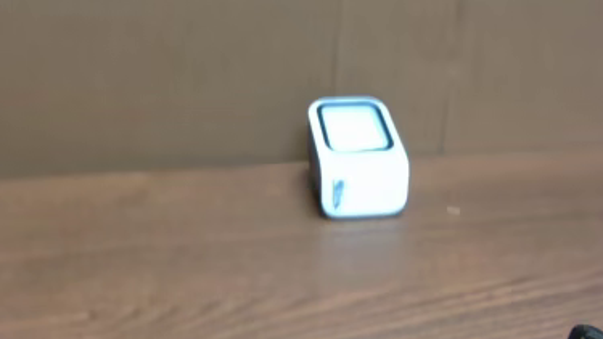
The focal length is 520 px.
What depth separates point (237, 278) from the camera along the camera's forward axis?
44.8cm

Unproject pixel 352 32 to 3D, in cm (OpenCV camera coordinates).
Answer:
(5.8, -15.9, 61.5)

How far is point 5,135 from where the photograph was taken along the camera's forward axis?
619 mm

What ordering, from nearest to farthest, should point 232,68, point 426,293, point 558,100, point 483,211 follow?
point 426,293
point 483,211
point 232,68
point 558,100

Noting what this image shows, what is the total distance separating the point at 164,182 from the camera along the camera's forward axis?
0.607m

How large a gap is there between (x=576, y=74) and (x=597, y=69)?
0.027m

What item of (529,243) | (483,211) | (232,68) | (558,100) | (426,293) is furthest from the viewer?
(558,100)

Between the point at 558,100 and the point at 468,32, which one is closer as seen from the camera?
the point at 468,32

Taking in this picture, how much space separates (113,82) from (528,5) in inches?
19.60

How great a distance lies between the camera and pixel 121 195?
575 millimetres

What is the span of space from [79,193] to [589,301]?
1.673ft

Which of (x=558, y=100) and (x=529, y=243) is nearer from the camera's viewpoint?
(x=529, y=243)

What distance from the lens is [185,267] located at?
0.459 m

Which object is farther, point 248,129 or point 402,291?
point 248,129

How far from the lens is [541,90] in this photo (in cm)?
68.9

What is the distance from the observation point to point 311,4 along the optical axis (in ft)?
1.944

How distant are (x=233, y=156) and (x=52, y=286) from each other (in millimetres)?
290

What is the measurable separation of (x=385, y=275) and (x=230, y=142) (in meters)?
0.281

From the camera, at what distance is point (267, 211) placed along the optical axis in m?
0.552

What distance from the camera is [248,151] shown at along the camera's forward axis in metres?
0.662

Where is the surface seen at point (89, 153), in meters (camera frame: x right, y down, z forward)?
(-0.269, -0.020, 0.639)

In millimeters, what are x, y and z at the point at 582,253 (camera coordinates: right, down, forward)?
(259, 77, 504)

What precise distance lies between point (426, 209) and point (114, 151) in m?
0.380
